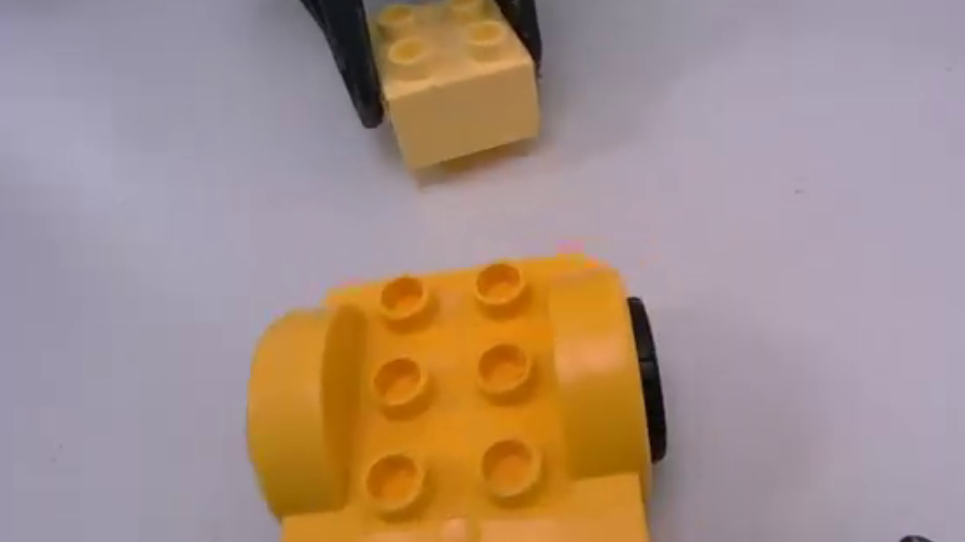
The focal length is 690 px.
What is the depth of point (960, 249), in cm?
13.4
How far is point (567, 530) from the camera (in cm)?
9.0
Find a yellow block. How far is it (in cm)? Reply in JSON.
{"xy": [458, 72], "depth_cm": 14.4}
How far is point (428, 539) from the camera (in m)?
0.092
